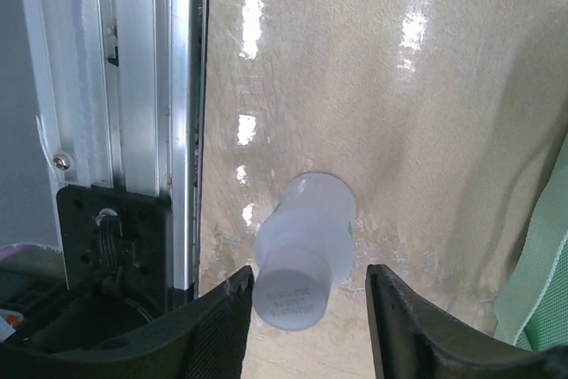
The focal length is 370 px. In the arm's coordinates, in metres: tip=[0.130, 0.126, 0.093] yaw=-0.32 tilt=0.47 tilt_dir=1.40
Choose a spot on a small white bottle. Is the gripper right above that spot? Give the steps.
Small white bottle: pixel (304, 246)
Going straight down, the gripper lands at: (316, 273)
Gap right in the image: about -0.005 m
Gap up in the image: about 0.011 m
Image right, in the arm's axes = (cos(yaw), sin(yaw)) = (cos(-0.32), sin(-0.32)) = (0.949, -0.315)
Image up, in the arm's axes = (-sin(yaw), cos(yaw)) = (0.315, 0.949)
Move = gap right * image right + gap up * image up = -0.005 * (0.949, -0.315) + 0.011 * (0.315, 0.949) = (-0.001, 0.012) m
Goal = tip + move = (0.130, 0.126) + (-0.001, 0.012) = (0.129, 0.138) m
Distance to move = sqrt((-0.001)^2 + 0.012^2) = 0.012 m
Lined up (within 0.02 m)? 0.012 < 0.02, so yes
